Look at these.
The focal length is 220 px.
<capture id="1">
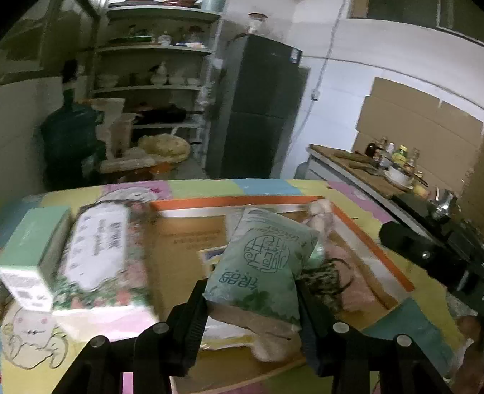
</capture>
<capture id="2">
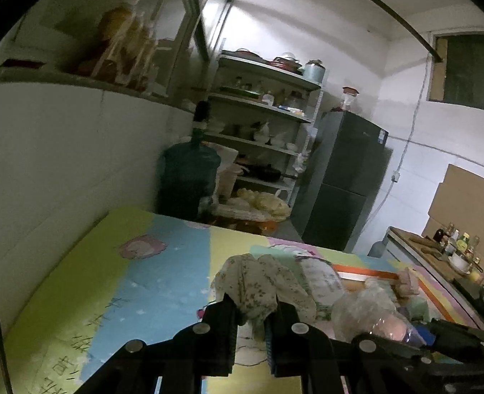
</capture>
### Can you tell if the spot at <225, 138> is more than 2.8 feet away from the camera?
yes

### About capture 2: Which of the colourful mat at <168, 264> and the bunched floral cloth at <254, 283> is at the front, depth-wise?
Pretty sure it's the bunched floral cloth.

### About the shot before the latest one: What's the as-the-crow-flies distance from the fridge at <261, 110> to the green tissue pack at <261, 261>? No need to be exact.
About 6 feet apart.

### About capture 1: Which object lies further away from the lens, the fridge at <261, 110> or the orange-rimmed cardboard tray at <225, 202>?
The fridge, by depth.

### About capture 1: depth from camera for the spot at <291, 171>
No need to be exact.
Looks like 7 feet.

